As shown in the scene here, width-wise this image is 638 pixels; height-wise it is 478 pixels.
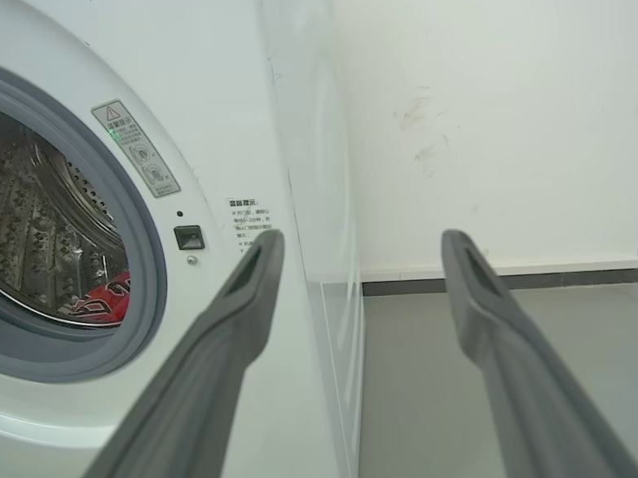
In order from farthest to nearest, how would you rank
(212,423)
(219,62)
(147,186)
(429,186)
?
(429,186), (147,186), (219,62), (212,423)

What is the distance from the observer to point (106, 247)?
657 mm

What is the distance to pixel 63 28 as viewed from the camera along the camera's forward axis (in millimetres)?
276

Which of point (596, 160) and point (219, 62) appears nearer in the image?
point (219, 62)

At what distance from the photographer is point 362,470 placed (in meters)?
0.655

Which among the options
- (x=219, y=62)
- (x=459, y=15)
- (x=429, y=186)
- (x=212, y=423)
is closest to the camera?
(x=212, y=423)

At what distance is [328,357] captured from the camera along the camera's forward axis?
43.5 centimetres

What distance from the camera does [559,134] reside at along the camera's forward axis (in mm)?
812

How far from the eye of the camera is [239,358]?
8.4 cm

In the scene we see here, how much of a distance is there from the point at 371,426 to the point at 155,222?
55.2 centimetres

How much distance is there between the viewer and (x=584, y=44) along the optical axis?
0.735 metres

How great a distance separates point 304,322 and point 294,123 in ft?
0.565

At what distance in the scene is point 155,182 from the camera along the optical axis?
1.122ft

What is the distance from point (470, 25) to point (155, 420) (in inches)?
35.07

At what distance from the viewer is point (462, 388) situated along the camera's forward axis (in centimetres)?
75.5

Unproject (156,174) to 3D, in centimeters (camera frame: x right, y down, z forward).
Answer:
(-13.2, -5.3, 33.8)

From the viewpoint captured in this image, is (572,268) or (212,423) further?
(572,268)

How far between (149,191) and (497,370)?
0.328 m

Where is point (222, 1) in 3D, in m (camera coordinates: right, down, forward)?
(-0.061, -0.151, 0.254)

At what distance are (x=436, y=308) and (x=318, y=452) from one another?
0.608 meters

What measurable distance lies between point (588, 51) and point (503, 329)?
0.920 metres

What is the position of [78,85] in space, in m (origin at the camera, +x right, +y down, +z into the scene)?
(-0.180, -0.116, 0.311)

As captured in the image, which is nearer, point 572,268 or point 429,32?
point 429,32
